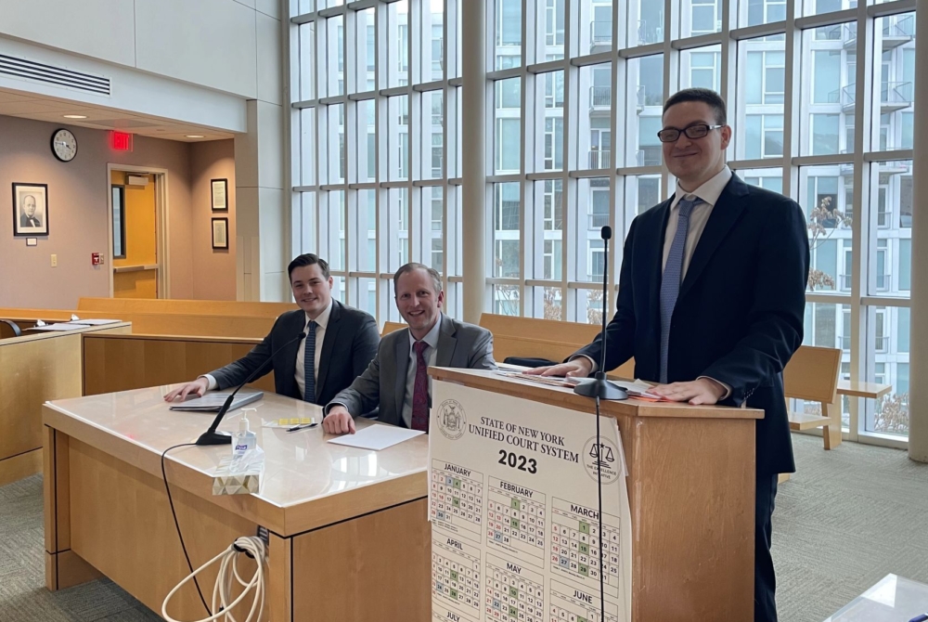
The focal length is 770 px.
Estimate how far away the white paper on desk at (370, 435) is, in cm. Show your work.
Opposite edges: (328, 440), (424, 433)
Actual span across the line of sight ≈ 33.0 cm
Span in pixels = sqrt((424 - 328)^2 + (440 - 433)^2) = 96 px
Distance from the camera = focal length * actual span / span in pixels = 770 * 33.0 / 96 = 264.7 cm
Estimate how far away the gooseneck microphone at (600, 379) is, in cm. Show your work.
Opposite edges: (603, 226), (620, 400)
Actual span across the line of sight ≈ 28.5 cm
Span in pixels = sqrt((620 - 603)^2 + (400 - 226)^2) = 175 px
Distance from the camera = focal length * actual span / span in pixels = 770 * 28.5 / 175 = 125.4 cm
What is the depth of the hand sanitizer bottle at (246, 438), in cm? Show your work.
Opposite edges: (244, 412), (244, 454)
Actual span across the line of sight ≈ 12.6 cm
Span in pixels = 454 - 412 = 42 px
Distance from the camera = focal length * actual span / span in pixels = 770 * 12.6 / 42 = 231.0 cm
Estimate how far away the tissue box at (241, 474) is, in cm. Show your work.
Opposite edges: (213, 478), (263, 477)
Actual span across the line of sight ≈ 13.0 cm
Span in pixels = sqrt((263 - 213)^2 + (478 - 477)^2) = 50 px
Distance from the camera = focal length * actual span / span in pixels = 770 * 13.0 / 50 = 200.2 cm
